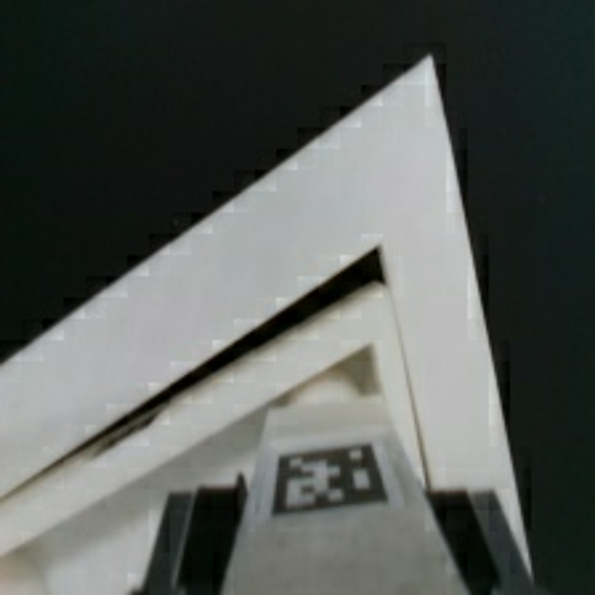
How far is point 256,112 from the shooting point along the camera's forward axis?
134 mm

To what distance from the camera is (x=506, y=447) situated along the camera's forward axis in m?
0.108

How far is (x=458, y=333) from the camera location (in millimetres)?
107

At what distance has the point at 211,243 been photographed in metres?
0.109

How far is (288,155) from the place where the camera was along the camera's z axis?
0.135 metres

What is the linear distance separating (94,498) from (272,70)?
88mm

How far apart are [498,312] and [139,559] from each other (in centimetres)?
11.9

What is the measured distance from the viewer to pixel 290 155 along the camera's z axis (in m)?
0.134

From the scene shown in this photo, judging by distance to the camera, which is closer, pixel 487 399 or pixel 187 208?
pixel 487 399

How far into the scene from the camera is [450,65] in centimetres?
12.8

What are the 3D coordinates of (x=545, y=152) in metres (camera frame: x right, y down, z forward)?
(0.074, -0.024, 0.128)

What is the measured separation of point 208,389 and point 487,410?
2.85 inches

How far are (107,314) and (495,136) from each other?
4.59 inches

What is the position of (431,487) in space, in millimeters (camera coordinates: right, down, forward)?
(34, 29, 111)

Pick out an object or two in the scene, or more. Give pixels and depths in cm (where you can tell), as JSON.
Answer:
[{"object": "white leg", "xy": [330, 474]}, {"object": "tabletop", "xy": [399, 187], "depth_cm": 10.5}]

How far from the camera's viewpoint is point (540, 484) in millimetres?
138

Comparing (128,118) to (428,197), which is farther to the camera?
(128,118)
